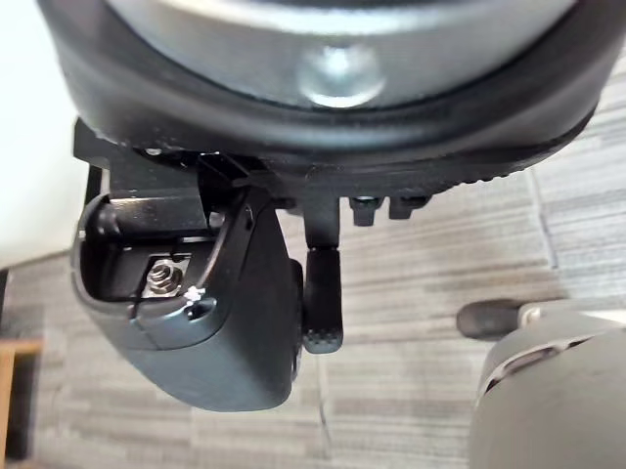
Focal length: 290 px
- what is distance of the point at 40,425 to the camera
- 107.3 cm.
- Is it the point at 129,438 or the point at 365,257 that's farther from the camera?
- The point at 129,438.
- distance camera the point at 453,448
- 53.1 cm.
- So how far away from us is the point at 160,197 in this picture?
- 5.2 cm.
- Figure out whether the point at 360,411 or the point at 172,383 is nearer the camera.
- The point at 172,383.
